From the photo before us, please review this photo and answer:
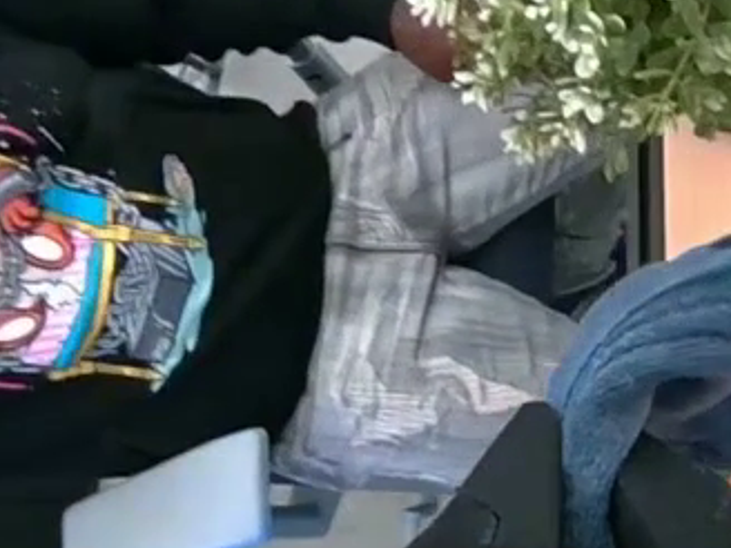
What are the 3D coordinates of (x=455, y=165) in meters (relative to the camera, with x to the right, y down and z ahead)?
(0.080, -0.094, 0.627)

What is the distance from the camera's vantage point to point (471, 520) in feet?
0.22

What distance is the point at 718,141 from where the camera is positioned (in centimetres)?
33.9

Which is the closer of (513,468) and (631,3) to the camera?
(513,468)

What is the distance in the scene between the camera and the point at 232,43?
0.65 meters

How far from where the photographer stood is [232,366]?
565mm

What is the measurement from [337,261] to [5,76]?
257 mm

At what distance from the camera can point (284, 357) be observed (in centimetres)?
58.5

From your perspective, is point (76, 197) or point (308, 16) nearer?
point (76, 197)

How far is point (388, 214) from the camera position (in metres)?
0.62

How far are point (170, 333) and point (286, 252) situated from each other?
0.11 metres

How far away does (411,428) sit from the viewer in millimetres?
558

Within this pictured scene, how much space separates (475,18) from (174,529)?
0.47 m

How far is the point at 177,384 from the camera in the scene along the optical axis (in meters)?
0.55

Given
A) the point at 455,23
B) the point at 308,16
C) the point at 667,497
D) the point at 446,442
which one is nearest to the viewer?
the point at 667,497

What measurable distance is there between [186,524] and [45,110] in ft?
1.01

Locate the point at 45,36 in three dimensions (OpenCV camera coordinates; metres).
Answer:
(-0.230, -0.174, 0.584)

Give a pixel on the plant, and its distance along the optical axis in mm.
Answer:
(669, 16), 198 mm
